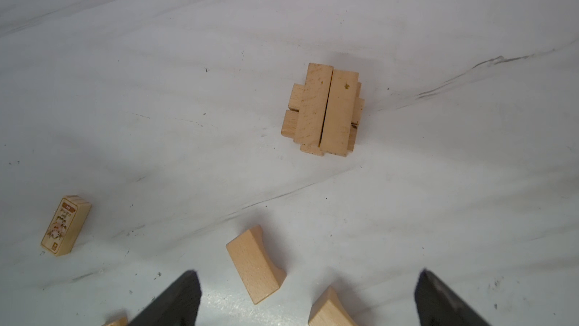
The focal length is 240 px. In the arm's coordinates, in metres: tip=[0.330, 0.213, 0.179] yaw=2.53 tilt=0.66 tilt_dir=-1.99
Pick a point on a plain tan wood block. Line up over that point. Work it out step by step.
Plain tan wood block: at (262, 277)
Where the gripper would land: (328, 226)
Gap right in the image ≈ -0.061 m
Gap up in the image ≈ -0.040 m
Image right, in the arm's axes = (cos(yaw), sin(yaw)) = (cos(2.53), sin(2.53)) = (-0.819, 0.574)
Image up, in the arm's axes = (-sin(yaw), cos(yaw)) = (-0.574, -0.819)
Move = gap right × image right + gap up × image up = -0.061 × (-0.819, 0.574) + (-0.040) × (-0.574, -0.819) = (0.073, -0.002) m
Target = tip + move = (0.330, 0.213) + (0.073, -0.002) = (0.403, 0.211) m
Length of the move = √(0.073² + (-0.002)²) = 0.073 m
Lined up to begin with (within 0.02 m)? 0.073 ≥ 0.02, so no
